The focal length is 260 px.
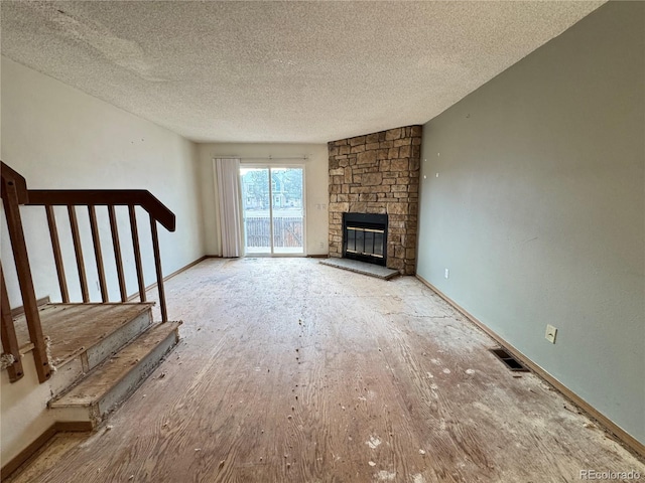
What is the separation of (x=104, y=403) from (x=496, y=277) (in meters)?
2.95

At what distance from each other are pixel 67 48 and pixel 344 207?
12.8 feet

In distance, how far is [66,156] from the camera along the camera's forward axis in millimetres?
2369

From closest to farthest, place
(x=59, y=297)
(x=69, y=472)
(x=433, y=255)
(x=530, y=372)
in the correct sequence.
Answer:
1. (x=69, y=472)
2. (x=530, y=372)
3. (x=59, y=297)
4. (x=433, y=255)

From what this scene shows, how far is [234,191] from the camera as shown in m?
5.22

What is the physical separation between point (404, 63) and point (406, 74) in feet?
0.69

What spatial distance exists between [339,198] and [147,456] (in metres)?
4.36

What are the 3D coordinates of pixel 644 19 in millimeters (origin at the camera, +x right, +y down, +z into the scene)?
(1505, -1039, 1234)

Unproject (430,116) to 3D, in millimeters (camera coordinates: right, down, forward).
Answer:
(1396, -1617, 3402)

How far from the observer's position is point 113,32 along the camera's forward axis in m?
1.63

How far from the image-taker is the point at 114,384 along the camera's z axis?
1.54 metres

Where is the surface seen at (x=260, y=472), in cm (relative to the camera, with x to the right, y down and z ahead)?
(-28, 106, 121)

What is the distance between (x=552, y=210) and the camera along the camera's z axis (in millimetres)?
1771

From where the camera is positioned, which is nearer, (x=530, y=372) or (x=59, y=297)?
(x=530, y=372)

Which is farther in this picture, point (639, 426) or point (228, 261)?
point (228, 261)

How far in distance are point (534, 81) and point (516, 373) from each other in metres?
2.09

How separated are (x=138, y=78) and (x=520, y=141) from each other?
10.5ft

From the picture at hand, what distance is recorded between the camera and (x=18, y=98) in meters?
1.98

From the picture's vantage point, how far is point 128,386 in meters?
1.67

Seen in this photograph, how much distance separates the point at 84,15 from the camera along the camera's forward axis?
1.48 m

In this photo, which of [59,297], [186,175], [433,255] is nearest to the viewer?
[59,297]

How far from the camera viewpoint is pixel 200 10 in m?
1.44
